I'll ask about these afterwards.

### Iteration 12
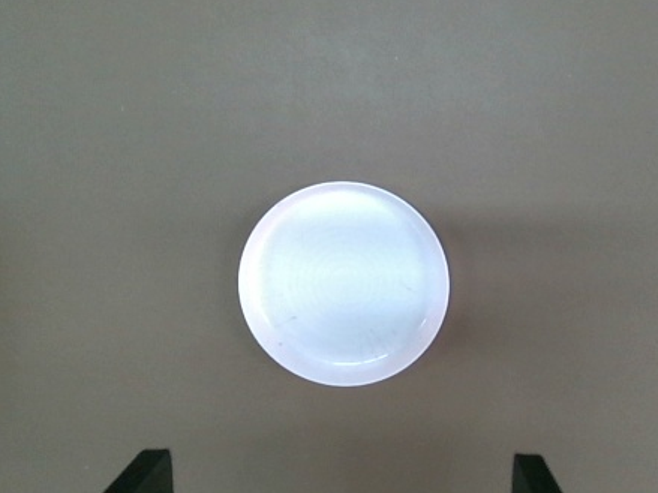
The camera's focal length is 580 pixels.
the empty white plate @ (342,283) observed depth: 52.9 cm.

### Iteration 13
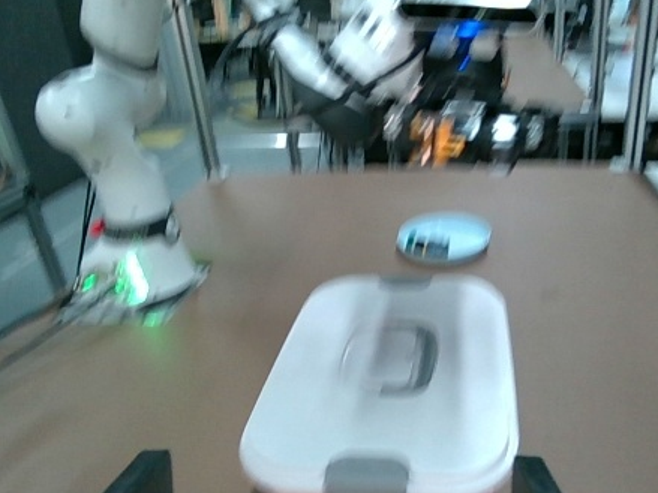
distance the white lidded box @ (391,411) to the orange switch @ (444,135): 24.7 cm.

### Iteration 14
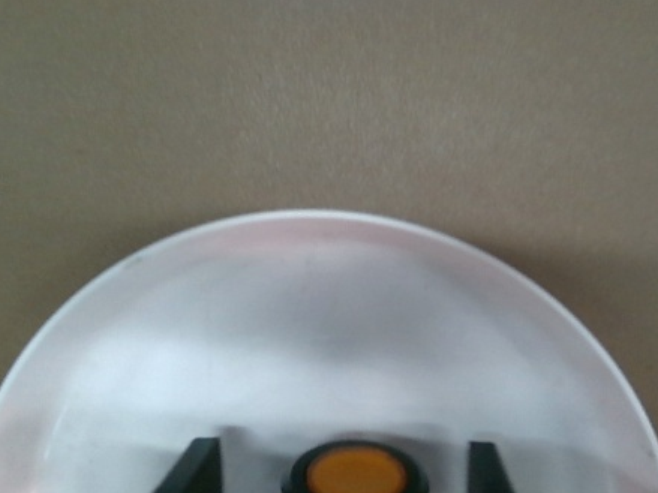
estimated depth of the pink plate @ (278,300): 15.7 cm.
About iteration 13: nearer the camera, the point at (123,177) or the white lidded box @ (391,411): The white lidded box @ (391,411).

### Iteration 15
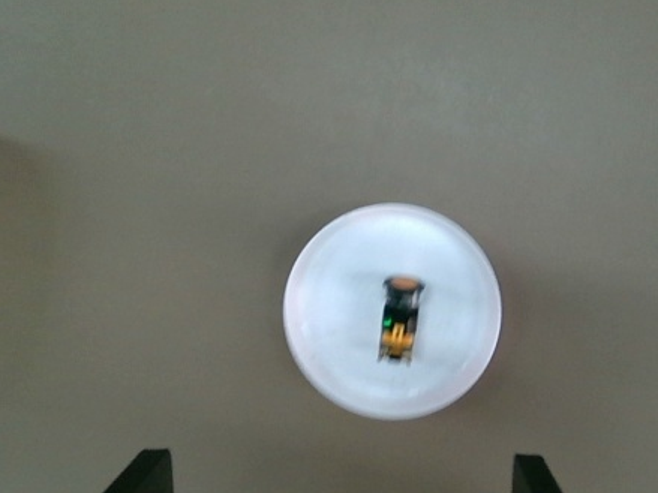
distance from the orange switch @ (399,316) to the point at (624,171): 22.6 cm.
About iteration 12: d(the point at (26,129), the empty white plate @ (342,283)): 31.2 cm.
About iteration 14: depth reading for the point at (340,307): 15.5 cm.
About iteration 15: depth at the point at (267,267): 53.4 cm.
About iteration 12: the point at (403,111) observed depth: 50.0 cm.
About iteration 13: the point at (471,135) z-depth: 48.7 cm.
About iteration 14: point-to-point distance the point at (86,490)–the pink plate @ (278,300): 8.0 cm.
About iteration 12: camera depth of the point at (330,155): 51.4 cm.
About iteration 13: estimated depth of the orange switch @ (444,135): 49.6 cm.
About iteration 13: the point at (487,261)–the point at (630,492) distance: 54.7 cm.
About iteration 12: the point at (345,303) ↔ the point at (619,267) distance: 25.2 cm.
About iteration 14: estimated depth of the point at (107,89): 16.9 cm.
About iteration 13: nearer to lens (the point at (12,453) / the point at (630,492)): The point at (630,492).
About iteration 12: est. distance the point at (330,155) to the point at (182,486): 36.0 cm.
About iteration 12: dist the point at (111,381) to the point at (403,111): 37.5 cm.
